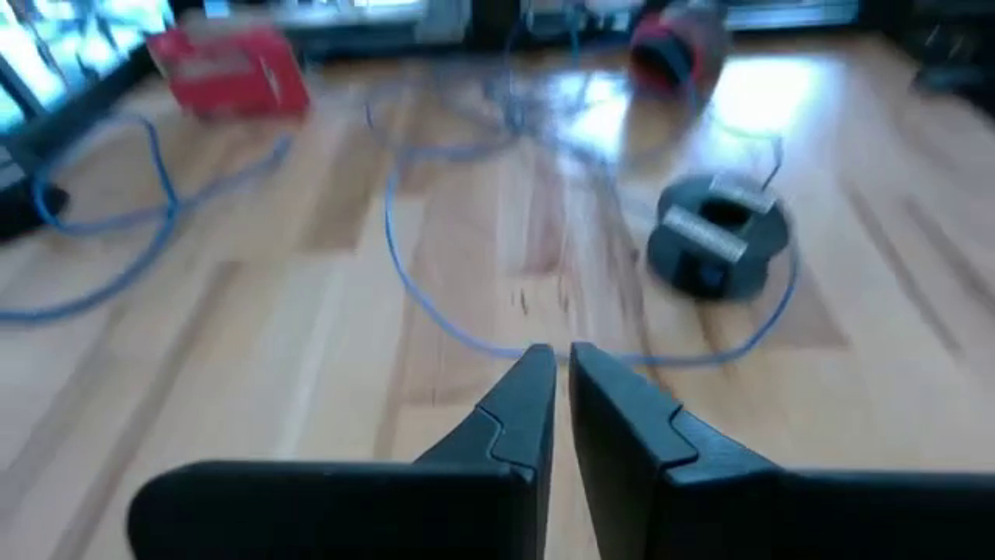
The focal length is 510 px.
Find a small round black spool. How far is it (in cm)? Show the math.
Pixel: (723, 207)
Edges: (658, 222), (777, 252)
Size in the image = √((777 - 658)² + (252 - 222)²) = 123 px
Physical size ≈ 6.1 cm
Depth = focal length · physical size / size in the image = 510 · 6.1 / 123 = 25.3 cm
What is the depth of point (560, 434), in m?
0.221
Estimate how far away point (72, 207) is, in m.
0.367
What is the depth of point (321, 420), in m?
0.234
